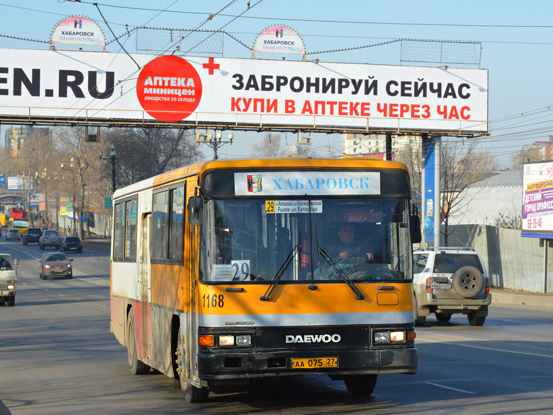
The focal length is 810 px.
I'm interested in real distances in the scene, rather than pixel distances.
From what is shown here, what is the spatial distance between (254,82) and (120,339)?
24.0m

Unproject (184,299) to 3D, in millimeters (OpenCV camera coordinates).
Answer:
(-997, 997, 8838)

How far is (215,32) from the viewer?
3407 cm

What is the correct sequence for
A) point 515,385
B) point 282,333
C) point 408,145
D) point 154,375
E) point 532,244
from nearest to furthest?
1. point 282,333
2. point 515,385
3. point 154,375
4. point 532,244
5. point 408,145

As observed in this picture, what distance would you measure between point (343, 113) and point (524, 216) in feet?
30.1

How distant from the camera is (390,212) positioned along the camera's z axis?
8778 millimetres

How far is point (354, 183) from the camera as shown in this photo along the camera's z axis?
8784 millimetres

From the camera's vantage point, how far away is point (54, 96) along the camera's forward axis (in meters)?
34.0

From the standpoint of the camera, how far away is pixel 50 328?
19749 mm

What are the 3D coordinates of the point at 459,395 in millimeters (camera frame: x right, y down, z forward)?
(2134, 2187, 9390)

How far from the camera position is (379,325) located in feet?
27.8

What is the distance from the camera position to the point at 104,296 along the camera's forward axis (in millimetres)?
32743

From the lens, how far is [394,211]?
346 inches

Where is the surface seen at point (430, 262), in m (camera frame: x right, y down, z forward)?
(3.63, 1.30, 18.98)

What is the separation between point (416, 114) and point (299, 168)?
29765mm

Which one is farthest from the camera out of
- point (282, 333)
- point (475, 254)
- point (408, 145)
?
point (408, 145)

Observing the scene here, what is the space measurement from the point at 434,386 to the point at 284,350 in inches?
108

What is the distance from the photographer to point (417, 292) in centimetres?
1909

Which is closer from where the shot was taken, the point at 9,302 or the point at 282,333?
the point at 282,333

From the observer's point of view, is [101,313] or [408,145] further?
[408,145]

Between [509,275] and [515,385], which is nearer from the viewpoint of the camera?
[515,385]

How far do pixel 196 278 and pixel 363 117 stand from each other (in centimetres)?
2918

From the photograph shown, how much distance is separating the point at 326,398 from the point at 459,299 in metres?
9.75
